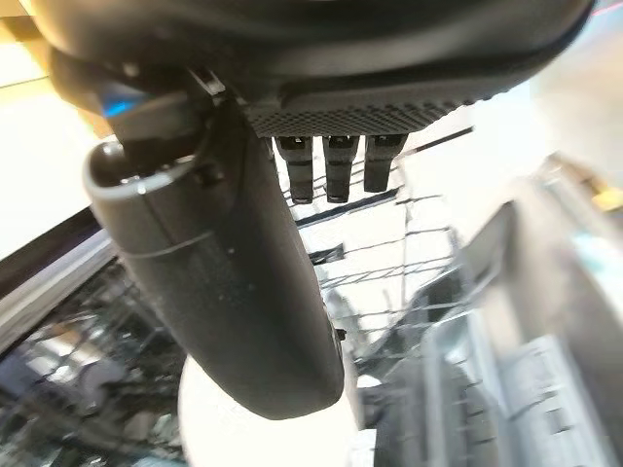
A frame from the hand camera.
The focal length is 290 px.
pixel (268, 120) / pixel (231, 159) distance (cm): 2
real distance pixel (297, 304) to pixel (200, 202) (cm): 3
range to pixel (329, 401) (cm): 10
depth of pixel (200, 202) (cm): 5
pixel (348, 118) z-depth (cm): 7
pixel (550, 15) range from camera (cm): 4
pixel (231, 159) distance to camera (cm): 5
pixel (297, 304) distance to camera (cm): 7
